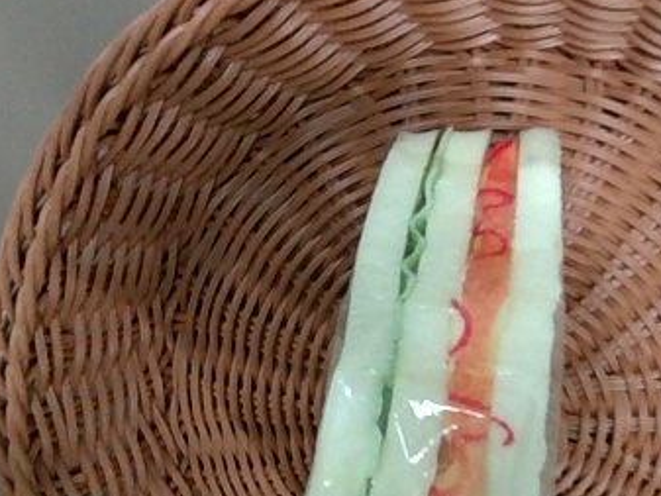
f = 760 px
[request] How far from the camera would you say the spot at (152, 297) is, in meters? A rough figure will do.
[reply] About 0.26 m.
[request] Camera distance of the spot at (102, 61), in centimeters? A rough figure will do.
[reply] Estimated at 21 cm.
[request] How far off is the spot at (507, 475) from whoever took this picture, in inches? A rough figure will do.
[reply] The spot at (507, 475) sits about 6 in away.
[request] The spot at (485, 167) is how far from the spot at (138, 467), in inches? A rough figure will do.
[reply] About 6 in, straight-line.
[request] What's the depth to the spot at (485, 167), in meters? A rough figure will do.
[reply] About 0.20 m from the camera.
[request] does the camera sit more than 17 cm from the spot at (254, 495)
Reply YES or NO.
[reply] YES
